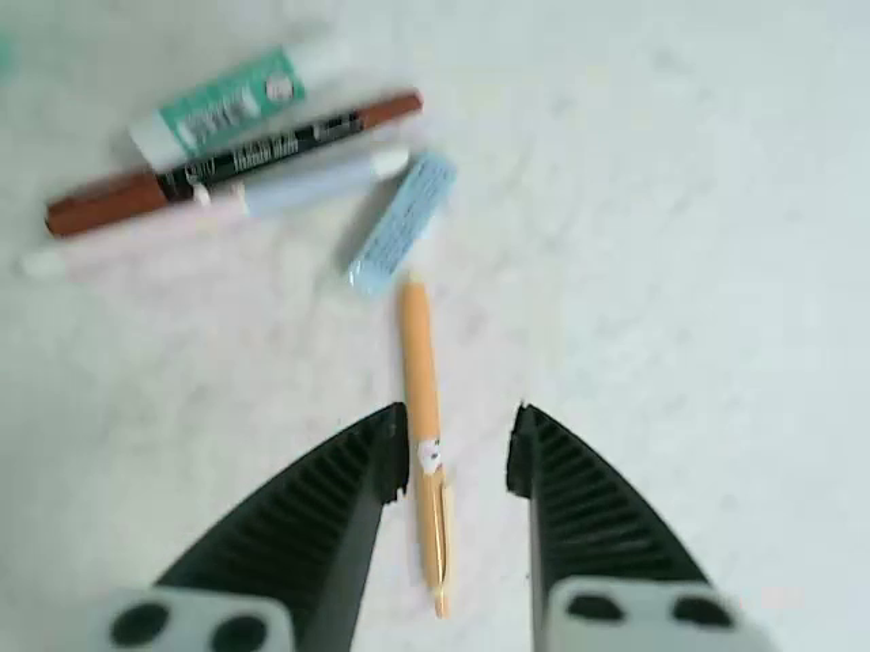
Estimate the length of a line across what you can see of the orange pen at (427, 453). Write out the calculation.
Actual size ≈ 14.3 cm
Edges: (410, 272), (444, 617)
Apparent size = √((444 − 410)² + (617 − 272)²) = 347 px
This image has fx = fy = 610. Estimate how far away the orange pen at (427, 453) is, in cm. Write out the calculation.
Depth = focal length × actual size / apparent size = 610 × 14.3 / 347 = 25.1 cm
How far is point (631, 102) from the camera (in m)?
0.25
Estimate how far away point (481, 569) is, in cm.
25.5
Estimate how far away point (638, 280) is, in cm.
25.5
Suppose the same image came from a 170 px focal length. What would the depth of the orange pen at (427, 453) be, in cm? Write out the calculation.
Depth = focal length × actual size / apparent size = 170 × 14.3 / 347 = 7.0 cm
